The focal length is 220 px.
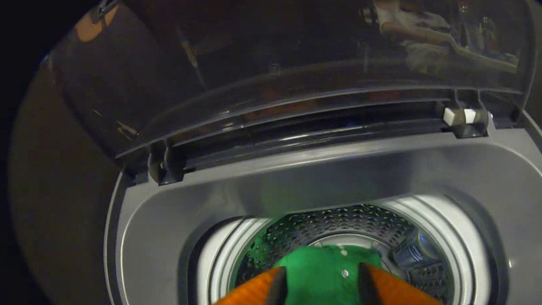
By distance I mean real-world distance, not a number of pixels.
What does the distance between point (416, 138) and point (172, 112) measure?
0.17 m

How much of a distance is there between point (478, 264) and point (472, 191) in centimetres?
7.9

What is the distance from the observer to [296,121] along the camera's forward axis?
0.500ft

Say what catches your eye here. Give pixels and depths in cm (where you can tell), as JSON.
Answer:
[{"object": "washing machine", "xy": [314, 183], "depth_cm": 14.2}, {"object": "lid", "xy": [300, 38]}, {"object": "drum", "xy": [354, 225]}]

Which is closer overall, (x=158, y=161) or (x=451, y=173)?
(x=451, y=173)

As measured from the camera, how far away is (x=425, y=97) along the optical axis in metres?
0.11

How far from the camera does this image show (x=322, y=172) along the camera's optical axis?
132mm

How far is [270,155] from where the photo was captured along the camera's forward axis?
142mm

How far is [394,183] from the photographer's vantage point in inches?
5.21

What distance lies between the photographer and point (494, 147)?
0.281 ft

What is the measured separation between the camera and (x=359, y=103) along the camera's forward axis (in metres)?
0.12

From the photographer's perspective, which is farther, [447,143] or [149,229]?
[149,229]

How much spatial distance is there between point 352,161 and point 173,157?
0.450 ft

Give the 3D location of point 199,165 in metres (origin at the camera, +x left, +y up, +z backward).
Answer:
(0.058, -0.010, -0.168)

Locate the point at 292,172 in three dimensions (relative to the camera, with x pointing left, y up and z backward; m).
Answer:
(-0.014, -0.014, -0.135)

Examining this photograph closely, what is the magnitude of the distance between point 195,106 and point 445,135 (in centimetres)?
16.6

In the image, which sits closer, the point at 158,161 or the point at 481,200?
the point at 481,200

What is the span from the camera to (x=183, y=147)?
0.17 meters
